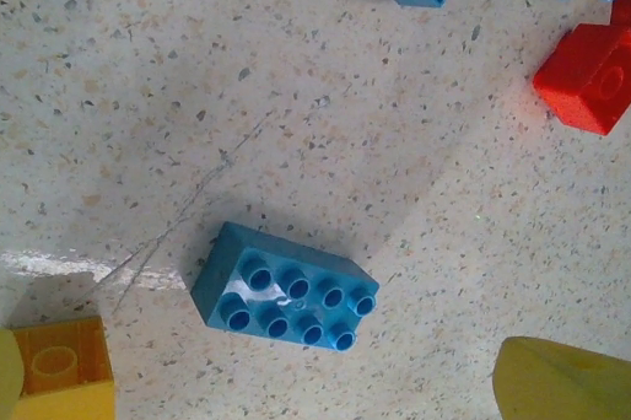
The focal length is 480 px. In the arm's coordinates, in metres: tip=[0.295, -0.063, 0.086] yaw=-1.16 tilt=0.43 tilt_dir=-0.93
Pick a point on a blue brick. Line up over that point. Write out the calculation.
Blue brick: at (264, 285)
Going straight down, the gripper lands at: (162, 209)
Error right in the image: about 0.026 m
Error up in the image: about -0.022 m
Image right, in the arm's axes = (cos(yaw), sin(yaw)) = (cos(-1.16), sin(-1.16)) = (0.399, -0.917)
Image up, in the arm's axes = (-sin(yaw), cos(yaw)) = (0.917, 0.399)
Move = error right * image right + error up * image up = 0.026 * (0.399, -0.917) + (-0.022) * (0.917, 0.399) = (-0.010, -0.033) m
Goal = tip + move = (0.295, -0.063) + (-0.010, -0.033) = (0.285, -0.096) m
Distance to move = sqrt((-0.010)^2 + (-0.033)^2) = 0.034 m
Lined up before the move (within 0.02 m)? 0.034 >= 0.02, so no
